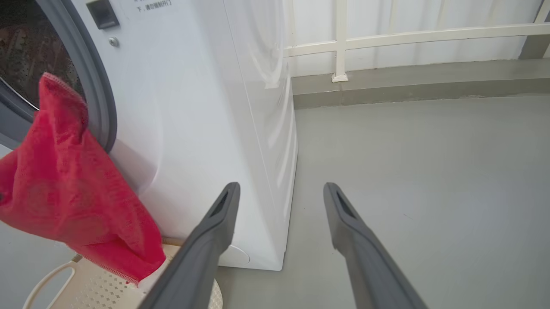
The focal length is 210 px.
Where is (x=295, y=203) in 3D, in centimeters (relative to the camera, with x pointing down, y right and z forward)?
(13.0, 5.3, 55.8)

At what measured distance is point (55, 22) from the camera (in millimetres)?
178

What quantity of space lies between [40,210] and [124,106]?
5.42 inches

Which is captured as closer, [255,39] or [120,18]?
[120,18]

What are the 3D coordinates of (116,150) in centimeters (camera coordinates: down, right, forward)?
(-0.5, -21.6, 28.3)

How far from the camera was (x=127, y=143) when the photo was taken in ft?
0.88

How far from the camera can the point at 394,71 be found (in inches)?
38.53

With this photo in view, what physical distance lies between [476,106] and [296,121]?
66.5cm

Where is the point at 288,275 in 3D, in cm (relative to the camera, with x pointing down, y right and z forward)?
(24.1, 2.7, 41.9)

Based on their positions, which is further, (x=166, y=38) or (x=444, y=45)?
(x=444, y=45)

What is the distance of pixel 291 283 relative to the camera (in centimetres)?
40.4

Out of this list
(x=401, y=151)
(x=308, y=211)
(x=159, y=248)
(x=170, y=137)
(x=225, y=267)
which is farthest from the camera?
(x=401, y=151)

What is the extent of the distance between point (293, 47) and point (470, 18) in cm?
72.5

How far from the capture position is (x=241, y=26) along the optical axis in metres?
0.22

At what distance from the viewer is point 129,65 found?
19.8 centimetres

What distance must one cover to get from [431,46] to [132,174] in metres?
1.27

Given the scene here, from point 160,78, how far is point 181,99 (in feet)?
0.08

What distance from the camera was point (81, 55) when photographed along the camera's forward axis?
19.7 cm

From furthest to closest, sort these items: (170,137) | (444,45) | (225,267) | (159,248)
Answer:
(444,45) → (225,267) → (159,248) → (170,137)

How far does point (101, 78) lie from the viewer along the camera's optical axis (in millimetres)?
215

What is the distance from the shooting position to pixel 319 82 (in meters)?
0.99

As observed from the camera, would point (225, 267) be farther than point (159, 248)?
Yes

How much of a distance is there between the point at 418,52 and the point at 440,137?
1.877 ft
